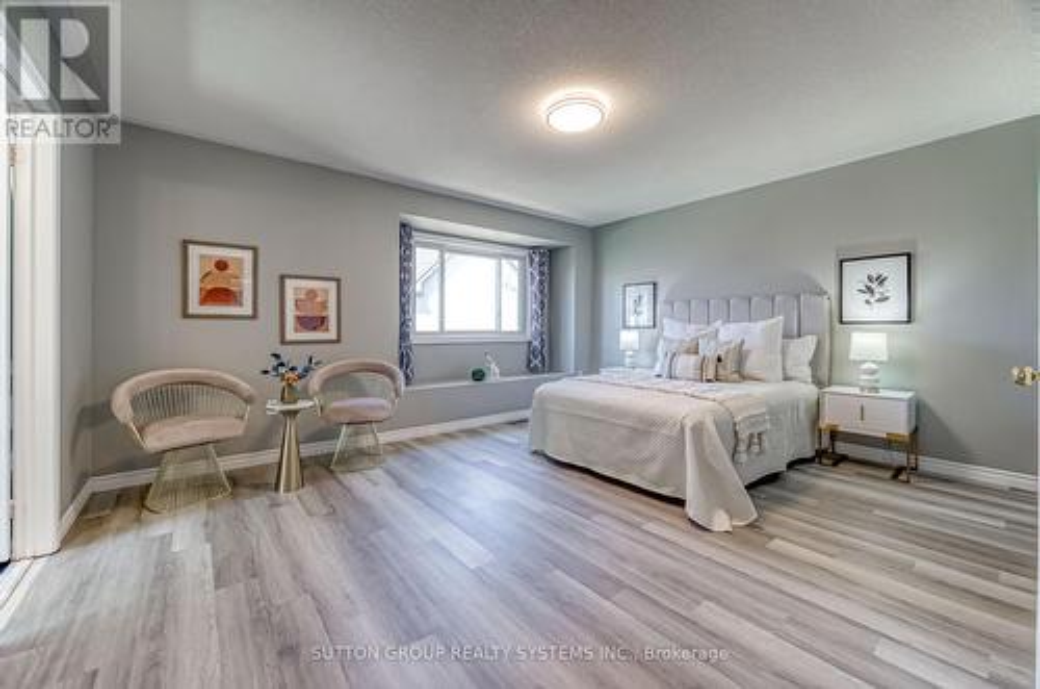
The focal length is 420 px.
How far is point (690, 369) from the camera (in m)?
3.701
